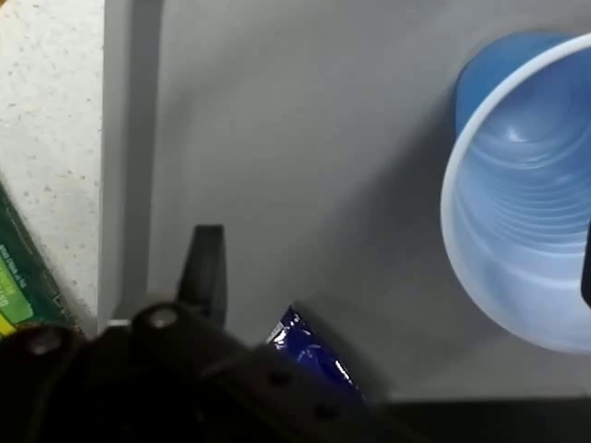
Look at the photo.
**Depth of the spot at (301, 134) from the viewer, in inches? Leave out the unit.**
12

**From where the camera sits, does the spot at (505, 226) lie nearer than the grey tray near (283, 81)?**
Yes

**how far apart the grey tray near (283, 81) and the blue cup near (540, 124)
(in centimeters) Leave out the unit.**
11

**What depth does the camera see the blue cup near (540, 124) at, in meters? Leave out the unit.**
0.29

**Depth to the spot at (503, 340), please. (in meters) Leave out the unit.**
0.33

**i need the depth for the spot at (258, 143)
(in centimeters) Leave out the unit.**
30

